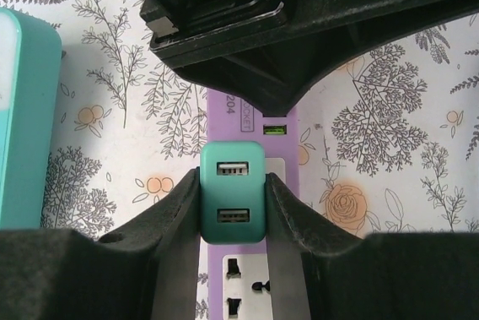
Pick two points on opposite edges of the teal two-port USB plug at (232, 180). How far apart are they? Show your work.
Physical size: about 3.9 cm
Edges: (232, 141), (232, 243)
Size in pixels = 243 - 141 = 102 px
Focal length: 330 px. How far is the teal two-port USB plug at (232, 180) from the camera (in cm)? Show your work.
Depth = focal length * physical size / size in pixels = 330 * 3.9 / 102 = 12.6 cm
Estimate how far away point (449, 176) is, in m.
0.208
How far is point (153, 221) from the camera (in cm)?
8.8
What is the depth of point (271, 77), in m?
0.133
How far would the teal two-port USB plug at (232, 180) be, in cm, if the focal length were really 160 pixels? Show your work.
Depth = focal length * physical size / size in pixels = 160 * 3.9 / 102 = 6.1 cm
